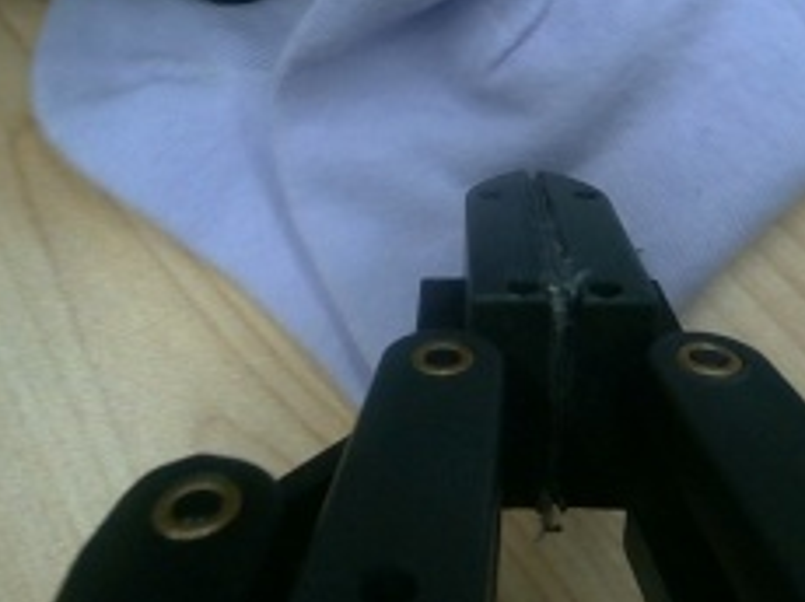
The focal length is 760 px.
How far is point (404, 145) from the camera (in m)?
0.099
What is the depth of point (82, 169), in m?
0.116
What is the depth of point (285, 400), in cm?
10.7
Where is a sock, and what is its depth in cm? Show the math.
Pixel: (495, 40)
Opposite edges: (135, 204), (792, 6)
Apparent size = √((792 − 135)² + (204 − 6)²) = 686 px
True size ≈ 10.5 cm
Depth = focal length × true size / apparent size = 760 × 10.5 / 686 = 11.6 cm
